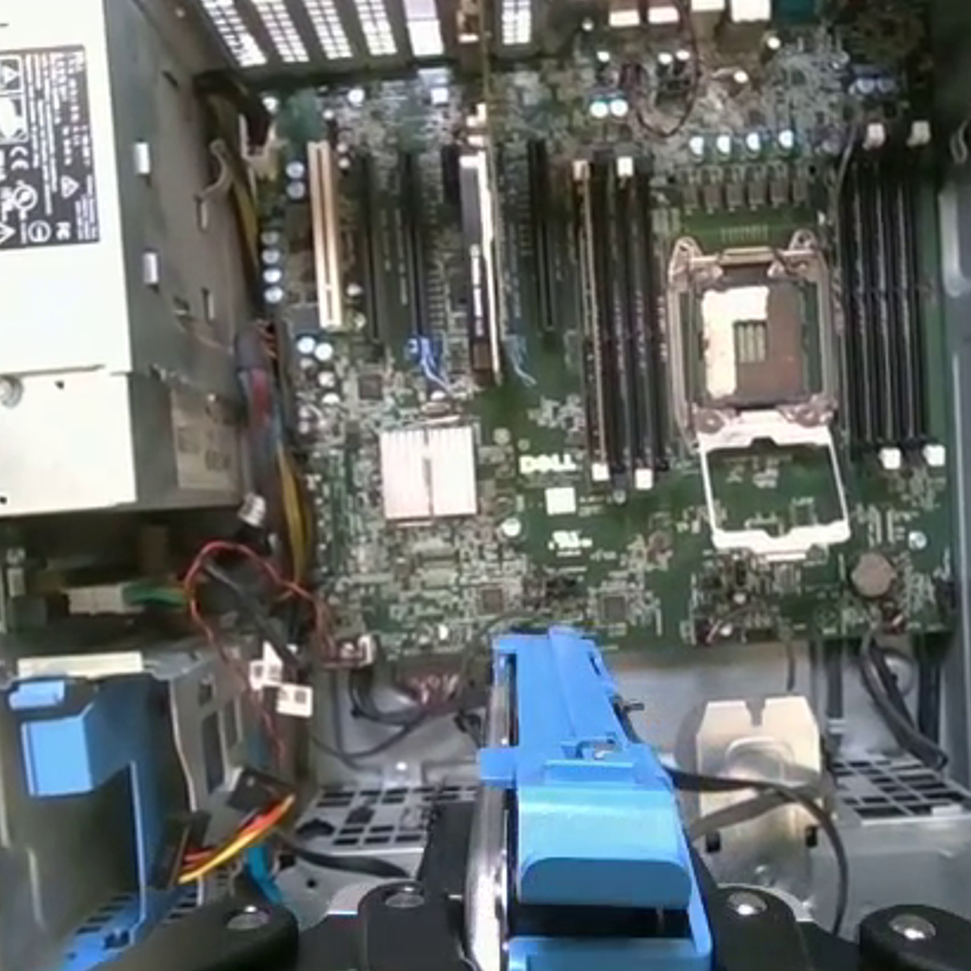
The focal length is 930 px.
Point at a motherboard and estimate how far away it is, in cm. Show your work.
Pixel: (605, 297)
Opposite edges: (587, 32), (622, 647)
Size in the image = √((622 - 587)² + (647 - 32)²) = 616 px
True size ≈ 29.3 cm
Depth = focal length × true size / size in the image = 930 × 29.3 / 616 = 44.2 cm
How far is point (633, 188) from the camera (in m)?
0.436
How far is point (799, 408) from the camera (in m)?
0.441
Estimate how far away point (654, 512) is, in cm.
44.9
